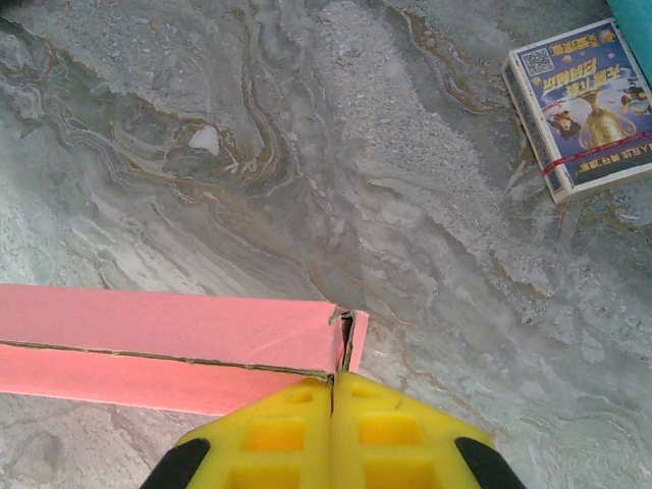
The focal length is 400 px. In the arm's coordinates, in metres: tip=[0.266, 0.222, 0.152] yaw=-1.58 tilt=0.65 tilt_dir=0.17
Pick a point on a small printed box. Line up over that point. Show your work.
Small printed box: at (578, 87)
Spot straight below the gripper: (363, 354)
Gap right in the image ≈ 0.124 m
Gap up in the image ≈ 0.141 m
Image right, in the arm's axes = (cos(yaw), sin(yaw)) = (cos(-1.58), sin(-1.58)) = (-0.009, -1.000)
Image up, in the arm's axes = (-sin(yaw), cos(yaw)) = (1.000, -0.009)
Move = gap right · image right + gap up · image up = 0.124 · (-0.009, -1.000) + 0.141 · (1.000, -0.009) = (0.140, -0.125) m
Goal = tip + move = (0.266, 0.222) + (0.140, -0.125) = (0.406, 0.097) m
Length of the move = √(0.140² + (-0.125)²) = 0.188 m
Lined up already (within 0.02 m)? 0.188 ≥ 0.02, so no
